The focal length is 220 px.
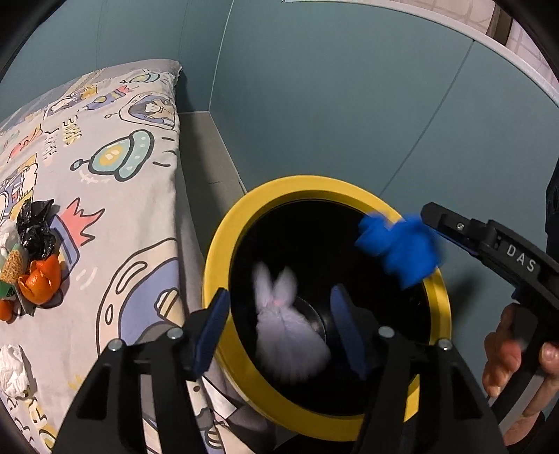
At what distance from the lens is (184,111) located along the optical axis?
131.1cm

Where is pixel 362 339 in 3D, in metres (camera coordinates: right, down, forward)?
(0.032, 0.040, 0.073)

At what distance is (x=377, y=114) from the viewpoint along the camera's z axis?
32.7 centimetres

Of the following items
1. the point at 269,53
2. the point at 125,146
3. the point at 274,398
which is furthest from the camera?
the point at 269,53

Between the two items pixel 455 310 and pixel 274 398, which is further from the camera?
pixel 455 310

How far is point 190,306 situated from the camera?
0.188 meters

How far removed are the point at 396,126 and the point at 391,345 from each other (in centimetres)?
37.1

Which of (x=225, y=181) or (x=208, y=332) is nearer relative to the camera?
(x=208, y=332)

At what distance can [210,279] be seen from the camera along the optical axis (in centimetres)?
13.8

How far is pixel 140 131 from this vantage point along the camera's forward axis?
12.95 inches

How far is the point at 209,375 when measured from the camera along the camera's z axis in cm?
15.6

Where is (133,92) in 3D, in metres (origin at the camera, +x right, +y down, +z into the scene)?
(-0.453, -0.449, 0.431)

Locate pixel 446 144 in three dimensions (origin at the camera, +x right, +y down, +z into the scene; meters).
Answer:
(0.254, -0.141, 0.231)

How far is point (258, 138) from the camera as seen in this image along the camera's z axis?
30.36 inches

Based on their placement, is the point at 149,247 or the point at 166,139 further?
the point at 166,139

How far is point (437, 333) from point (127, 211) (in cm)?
40.5

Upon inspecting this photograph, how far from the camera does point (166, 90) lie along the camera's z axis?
53.1 cm

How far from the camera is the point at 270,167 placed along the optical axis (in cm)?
73.7

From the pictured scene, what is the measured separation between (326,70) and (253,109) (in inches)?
17.35

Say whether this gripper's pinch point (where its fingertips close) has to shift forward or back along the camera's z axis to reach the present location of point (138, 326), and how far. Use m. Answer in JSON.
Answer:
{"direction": "forward", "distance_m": 0.024}

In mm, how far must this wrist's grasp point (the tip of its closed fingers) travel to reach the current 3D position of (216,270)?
48

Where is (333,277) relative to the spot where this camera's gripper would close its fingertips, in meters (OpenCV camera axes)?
(0.078, 0.023, 0.172)

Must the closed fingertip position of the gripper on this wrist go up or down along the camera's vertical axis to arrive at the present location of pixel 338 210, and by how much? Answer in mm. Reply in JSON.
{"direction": "up", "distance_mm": 70}

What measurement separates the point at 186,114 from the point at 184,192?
141.9 cm

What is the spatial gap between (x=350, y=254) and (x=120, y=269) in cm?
29.4

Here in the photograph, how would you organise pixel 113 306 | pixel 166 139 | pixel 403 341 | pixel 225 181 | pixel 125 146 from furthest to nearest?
pixel 225 181, pixel 166 139, pixel 125 146, pixel 113 306, pixel 403 341

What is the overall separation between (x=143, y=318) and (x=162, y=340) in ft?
0.425
